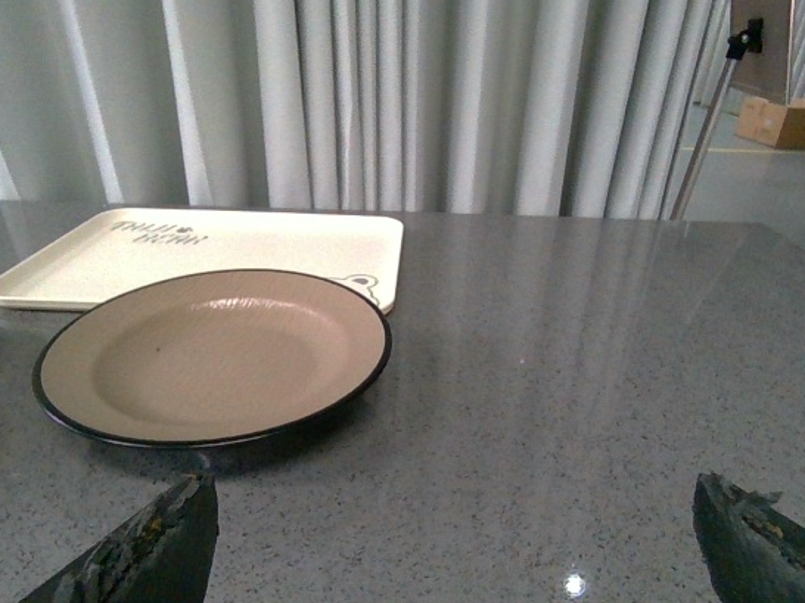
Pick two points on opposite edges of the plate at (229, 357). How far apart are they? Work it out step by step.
Real size ≈ 21.8 cm
Opposite edges: (34, 378), (389, 339)
Apparent size = sqrt((389 - 34)^2 + (378 - 339)^2) = 357 px
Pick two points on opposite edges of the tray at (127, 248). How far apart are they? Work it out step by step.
Real size ≈ 38.6 cm
Opposite edges: (27, 259), (398, 260)
Apparent size = sqrt((398 - 27)^2 + (260 - 259)^2) = 371 px
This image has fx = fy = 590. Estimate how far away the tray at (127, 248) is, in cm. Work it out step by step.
Depth = focal length * real size / apparent size = 590 * 38.6 / 371 = 61.4 cm
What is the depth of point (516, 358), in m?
0.471
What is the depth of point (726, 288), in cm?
60.2
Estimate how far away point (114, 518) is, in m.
0.317
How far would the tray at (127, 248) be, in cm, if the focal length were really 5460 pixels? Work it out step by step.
Depth = focal length * real size / apparent size = 5460 * 38.6 / 371 = 568.1 cm
